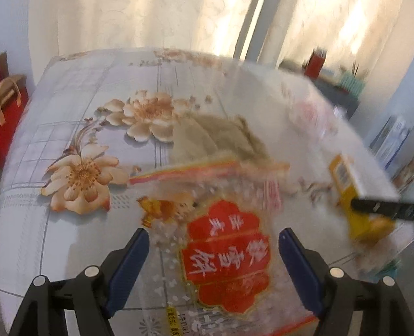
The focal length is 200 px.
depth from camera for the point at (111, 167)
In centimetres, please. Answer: ~17.9 centimetres
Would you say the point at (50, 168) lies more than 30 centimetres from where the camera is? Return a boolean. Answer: False
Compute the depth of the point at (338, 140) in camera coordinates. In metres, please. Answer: ~0.329 metres
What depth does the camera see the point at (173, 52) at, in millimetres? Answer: ~445 millimetres
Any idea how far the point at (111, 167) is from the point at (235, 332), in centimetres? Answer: ~17.8 centimetres
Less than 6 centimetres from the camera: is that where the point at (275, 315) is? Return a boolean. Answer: False
